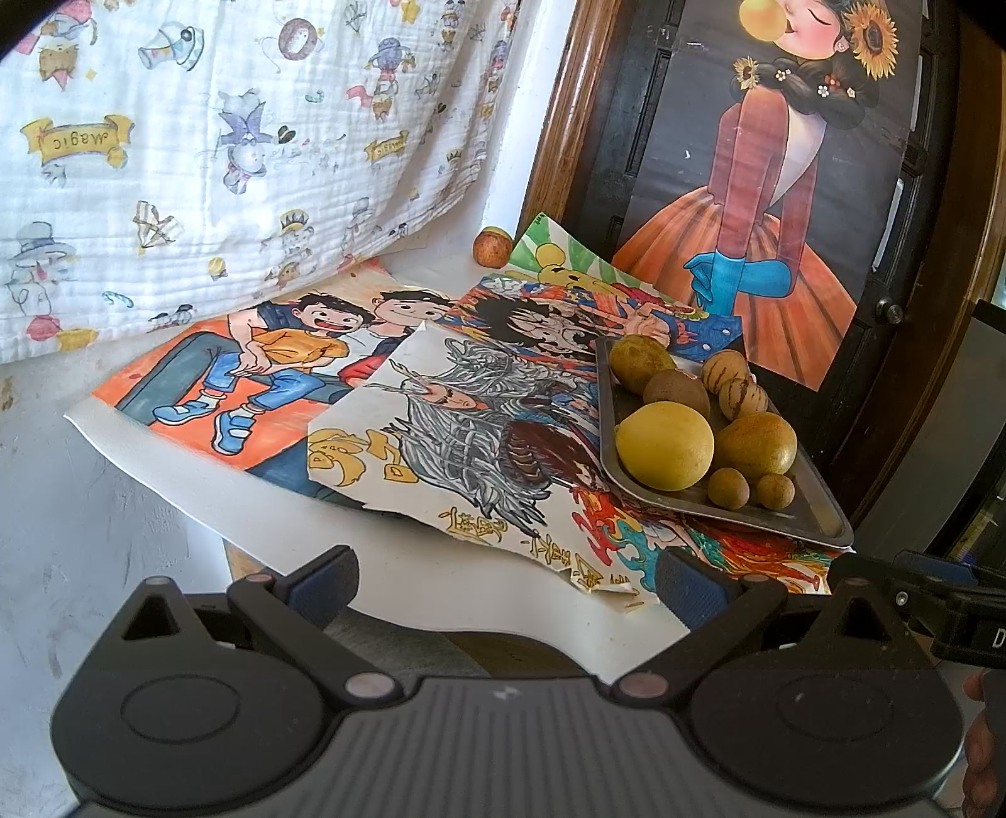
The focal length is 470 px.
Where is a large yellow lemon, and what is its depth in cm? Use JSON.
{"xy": [665, 441], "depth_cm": 26.7}
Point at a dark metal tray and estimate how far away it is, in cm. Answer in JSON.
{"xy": [815, 518], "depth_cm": 29.9}
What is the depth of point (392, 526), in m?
0.207
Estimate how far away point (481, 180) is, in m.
0.726
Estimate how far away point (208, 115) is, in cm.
19.1
